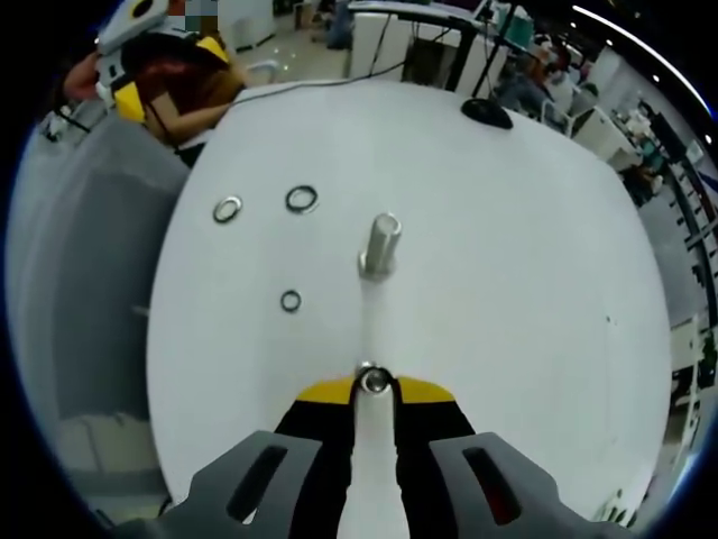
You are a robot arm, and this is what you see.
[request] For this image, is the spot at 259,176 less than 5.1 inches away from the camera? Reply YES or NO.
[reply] NO
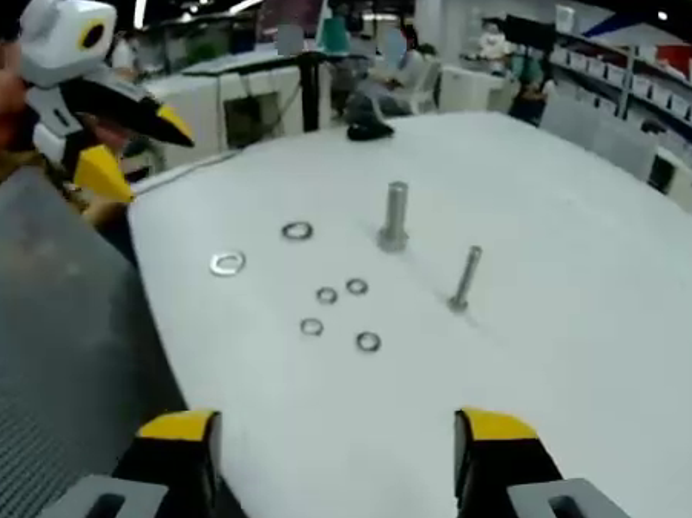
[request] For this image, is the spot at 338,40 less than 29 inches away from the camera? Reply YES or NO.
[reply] NO
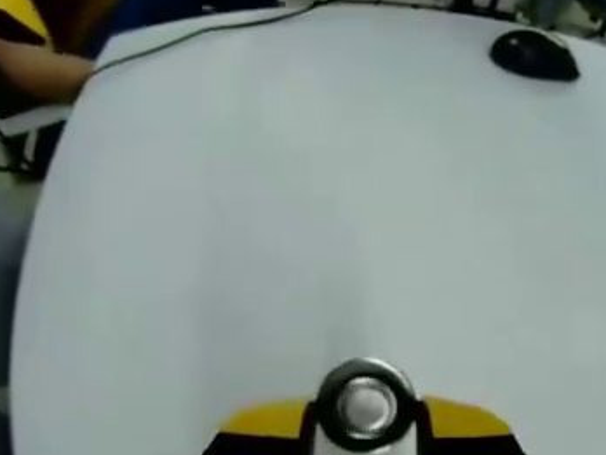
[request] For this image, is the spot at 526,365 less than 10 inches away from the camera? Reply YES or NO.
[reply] YES
